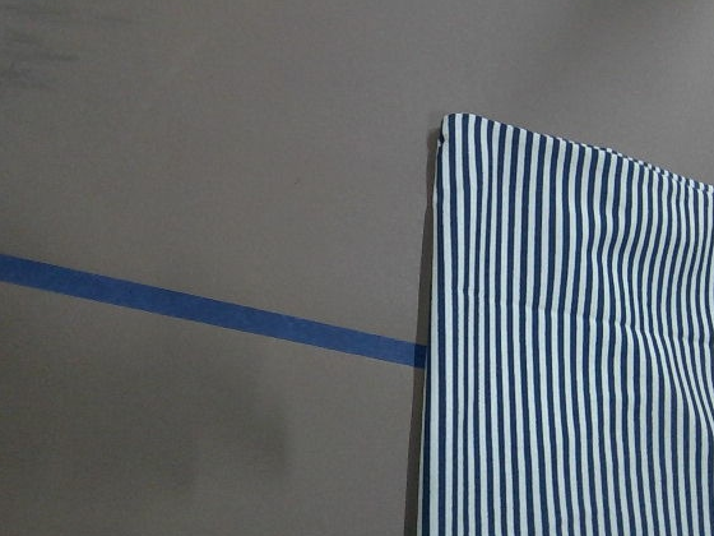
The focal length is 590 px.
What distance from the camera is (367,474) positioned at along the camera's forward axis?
0.227 meters

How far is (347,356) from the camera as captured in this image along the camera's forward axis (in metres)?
0.240

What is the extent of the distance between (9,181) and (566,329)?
24.3cm

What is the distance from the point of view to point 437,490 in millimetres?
233

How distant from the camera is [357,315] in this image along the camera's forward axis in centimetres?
24.7

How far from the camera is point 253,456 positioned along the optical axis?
217 mm

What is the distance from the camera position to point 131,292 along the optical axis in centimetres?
22.3

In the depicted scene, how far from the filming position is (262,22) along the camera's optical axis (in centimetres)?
28.0

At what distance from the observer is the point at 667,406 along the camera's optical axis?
0.904 feet

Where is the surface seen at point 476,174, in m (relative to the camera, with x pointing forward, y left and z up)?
(0.284, -0.057, 0.045)

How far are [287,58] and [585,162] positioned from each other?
0.515 feet

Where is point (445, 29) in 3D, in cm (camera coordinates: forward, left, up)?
(31.3, -4.6, 12.4)

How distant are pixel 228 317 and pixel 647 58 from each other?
28.9 cm

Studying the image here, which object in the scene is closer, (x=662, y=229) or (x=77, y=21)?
(x=77, y=21)

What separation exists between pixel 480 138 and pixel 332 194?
0.082 m

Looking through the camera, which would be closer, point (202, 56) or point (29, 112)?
point (29, 112)

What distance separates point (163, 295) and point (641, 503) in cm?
22.3

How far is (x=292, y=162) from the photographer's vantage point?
26.1 cm

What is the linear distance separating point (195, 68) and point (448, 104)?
0.122 meters

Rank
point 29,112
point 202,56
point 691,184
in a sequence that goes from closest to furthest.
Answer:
point 29,112 → point 202,56 → point 691,184

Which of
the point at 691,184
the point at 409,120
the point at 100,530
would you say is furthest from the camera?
the point at 691,184

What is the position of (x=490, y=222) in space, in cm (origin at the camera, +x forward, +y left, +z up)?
(28.0, -6.2, 2.1)
